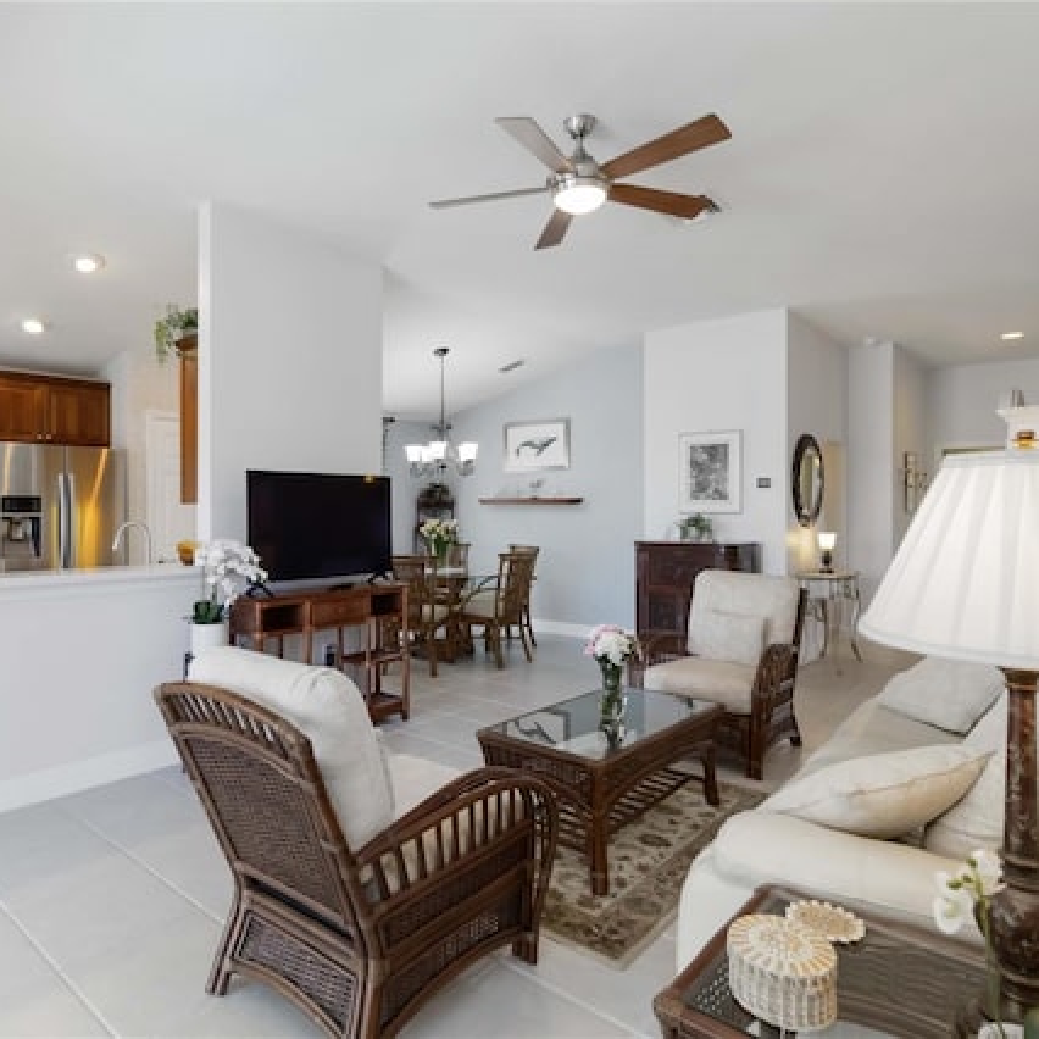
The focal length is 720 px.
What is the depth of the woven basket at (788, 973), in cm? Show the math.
Opposite edges: (782, 915), (782, 1031)
Actual span ~ 18.1 cm
Span in pixels = 1031 - 915 = 116 px
Depth = focal length * actual span / span in pixels = 720 * 18.1 / 116 = 112.3 cm
